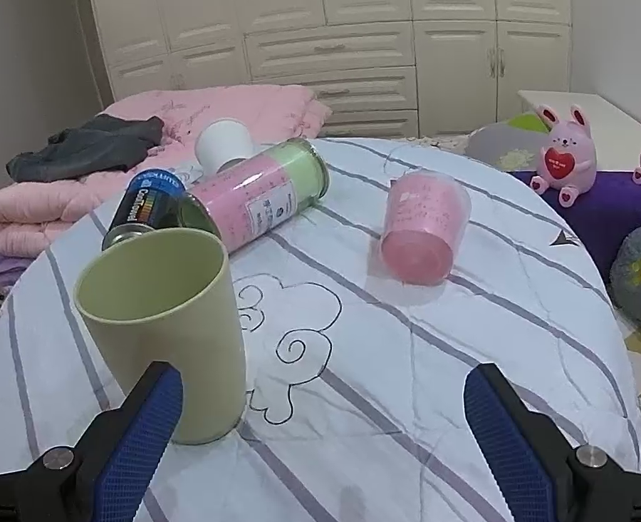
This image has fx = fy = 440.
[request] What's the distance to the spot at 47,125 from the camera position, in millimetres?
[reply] 2793
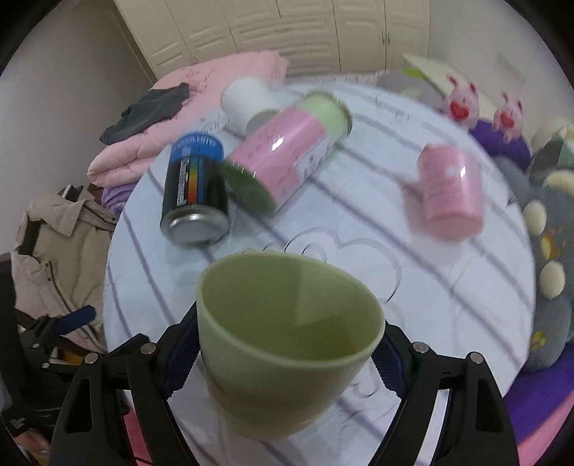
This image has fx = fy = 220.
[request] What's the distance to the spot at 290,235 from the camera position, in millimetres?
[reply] 198
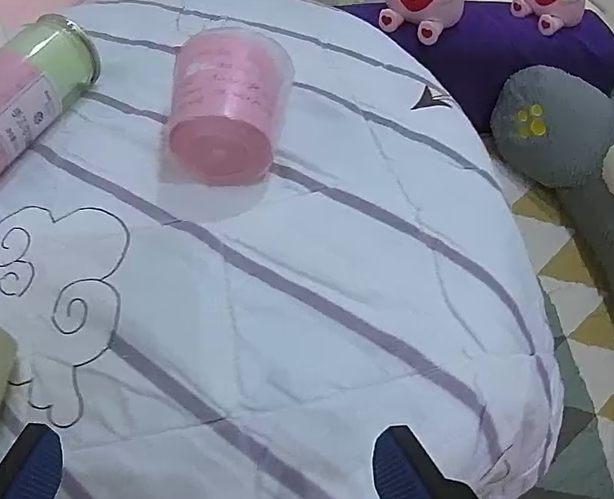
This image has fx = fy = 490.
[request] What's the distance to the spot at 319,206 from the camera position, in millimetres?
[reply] 251
